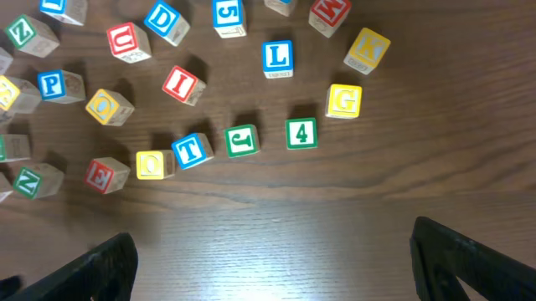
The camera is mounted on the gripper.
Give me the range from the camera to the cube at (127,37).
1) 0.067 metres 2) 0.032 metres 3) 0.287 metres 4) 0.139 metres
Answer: 3
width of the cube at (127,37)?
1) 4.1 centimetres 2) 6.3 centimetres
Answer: 1
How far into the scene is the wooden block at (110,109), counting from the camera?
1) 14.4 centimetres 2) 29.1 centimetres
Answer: 2
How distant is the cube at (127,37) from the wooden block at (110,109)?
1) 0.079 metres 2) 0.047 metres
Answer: 1
